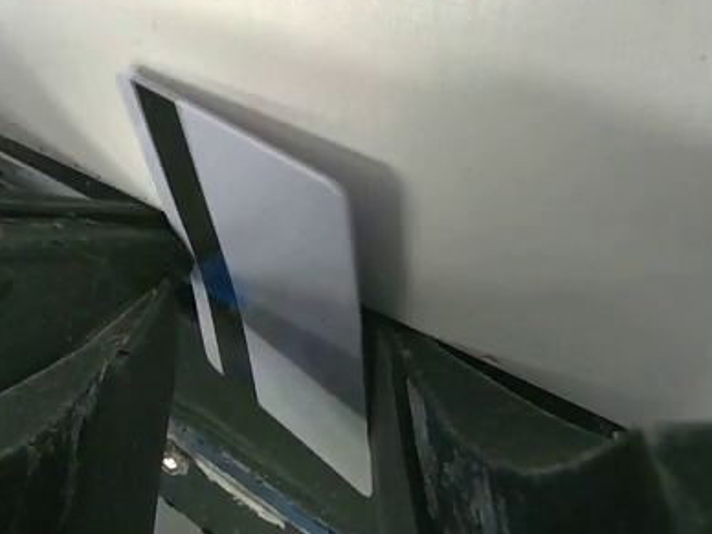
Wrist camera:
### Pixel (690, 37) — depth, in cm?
6.6

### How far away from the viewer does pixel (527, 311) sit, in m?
0.099

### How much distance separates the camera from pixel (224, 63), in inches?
4.2

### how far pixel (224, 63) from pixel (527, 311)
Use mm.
57

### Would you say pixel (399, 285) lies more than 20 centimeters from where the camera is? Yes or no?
No.

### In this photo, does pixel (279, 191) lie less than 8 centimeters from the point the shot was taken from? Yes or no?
No.

